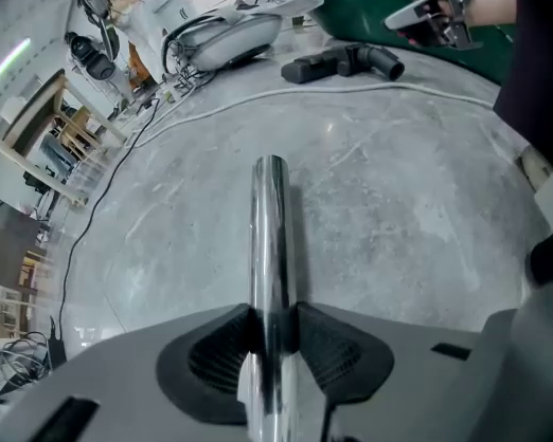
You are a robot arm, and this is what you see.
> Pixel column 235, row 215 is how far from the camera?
approximately 164 millimetres
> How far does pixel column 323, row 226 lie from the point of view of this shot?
approximately 135 millimetres
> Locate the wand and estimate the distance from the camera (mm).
column 270, row 228, 115 millimetres
